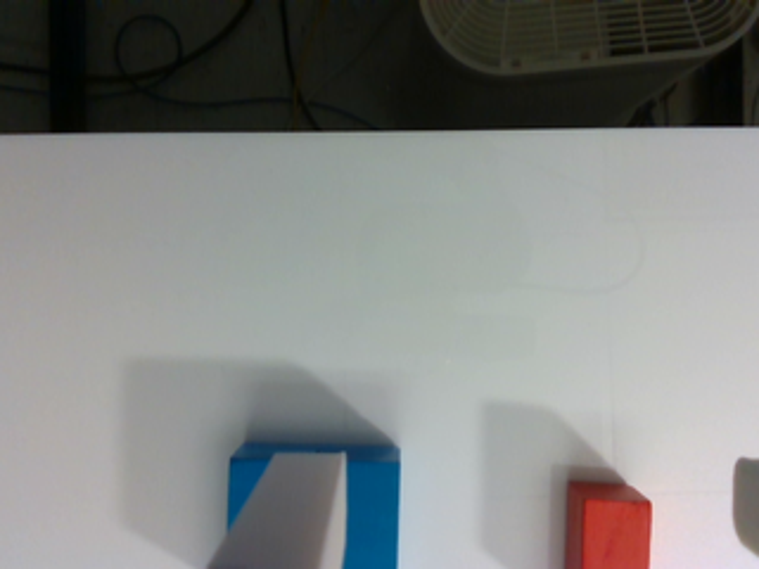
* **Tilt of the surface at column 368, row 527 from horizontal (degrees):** 1 degree
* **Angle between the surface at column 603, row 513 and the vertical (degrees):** 87 degrees
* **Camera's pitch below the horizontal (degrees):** 89 degrees
